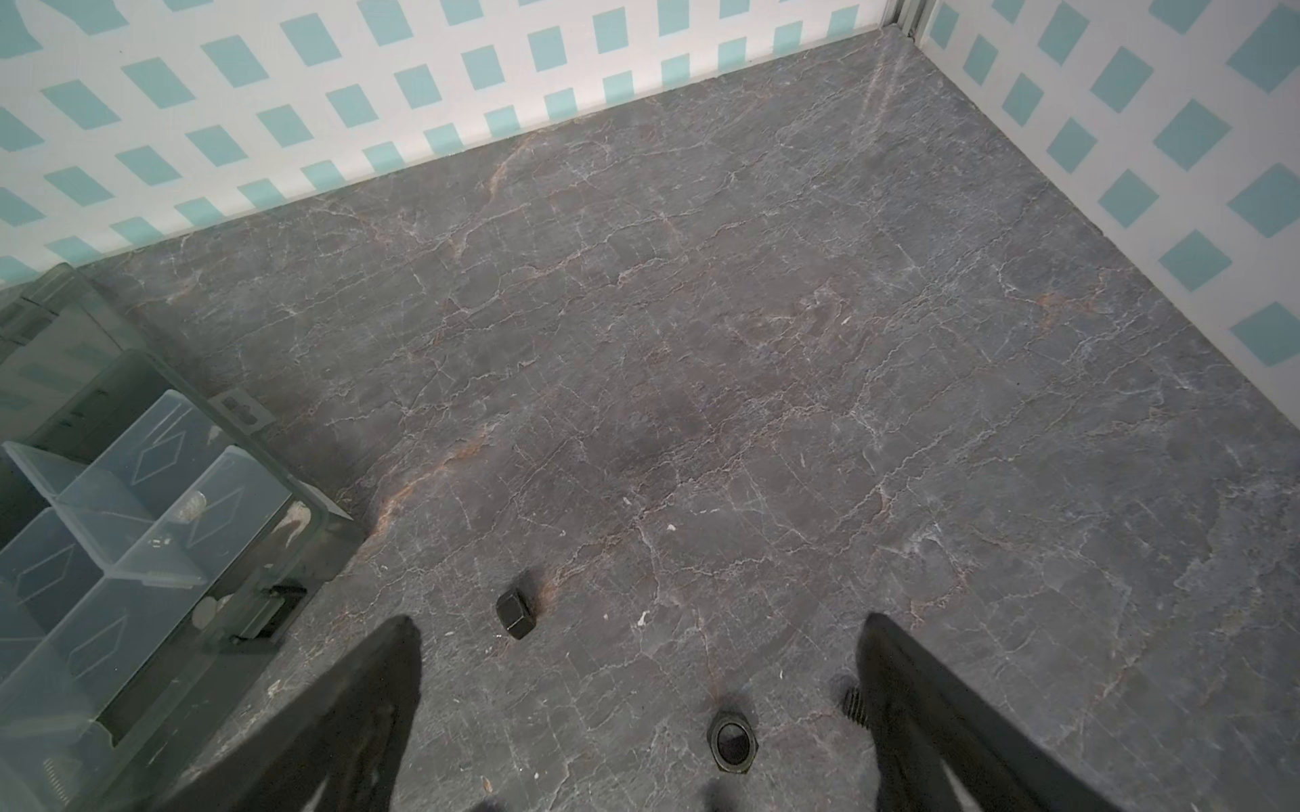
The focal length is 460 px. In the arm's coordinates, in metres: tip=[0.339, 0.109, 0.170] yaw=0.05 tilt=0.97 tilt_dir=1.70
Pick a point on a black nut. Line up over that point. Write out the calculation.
Black nut: at (512, 610)
Where the gripper would land: (670, 650)
Offset right in the image ~ -0.079 m
Offset up in the image ~ 0.017 m
Image right, in the arm's axes = (cos(yaw), sin(yaw)) = (cos(0.05), sin(0.05)) = (0.999, 0.050)
Image up, in the arm's axes = (-sin(yaw), cos(yaw)) = (-0.050, 0.999)
Move = offset right * image right + offset up * image up = -0.079 * (0.999, 0.050) + 0.017 * (-0.050, 0.999) = (-0.080, 0.013) m
Target = tip + move = (0.339, 0.109) + (-0.080, 0.013) = (0.259, 0.122) m
Length of the move = sqrt((-0.080)**2 + 0.013**2) = 0.081 m
Lined up before the move (within 0.02 m)? 0.081 >= 0.02, so no
